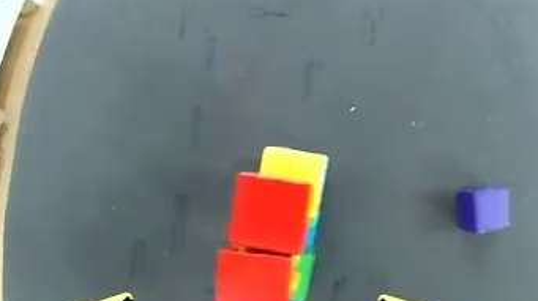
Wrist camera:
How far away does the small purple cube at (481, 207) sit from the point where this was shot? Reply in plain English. In camera coordinates, the small purple cube at (481, 207) has a depth of 0.193 metres.
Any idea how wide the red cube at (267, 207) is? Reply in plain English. The width across the red cube at (267, 207) works out to 0.030 metres.
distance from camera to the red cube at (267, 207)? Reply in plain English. The depth of the red cube at (267, 207) is 0.131 metres.
